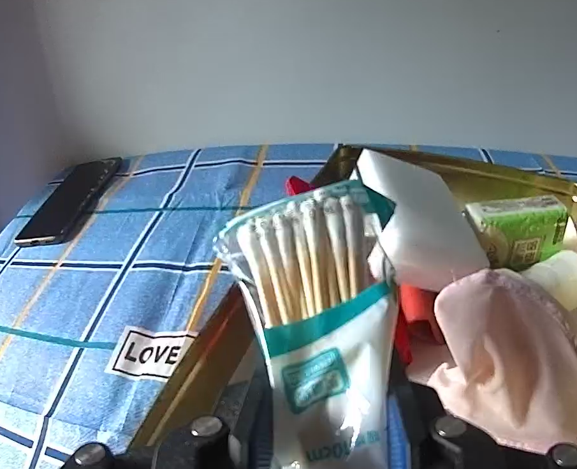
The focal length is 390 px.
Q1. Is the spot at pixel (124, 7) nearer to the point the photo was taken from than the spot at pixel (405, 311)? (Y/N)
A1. N

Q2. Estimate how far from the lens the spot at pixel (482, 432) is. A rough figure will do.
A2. ~7 cm

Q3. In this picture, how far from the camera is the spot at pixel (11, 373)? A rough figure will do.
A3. ~21 cm

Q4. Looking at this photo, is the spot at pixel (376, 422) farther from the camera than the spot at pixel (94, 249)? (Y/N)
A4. N

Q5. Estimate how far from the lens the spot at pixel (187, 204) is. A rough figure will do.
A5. ~35 cm

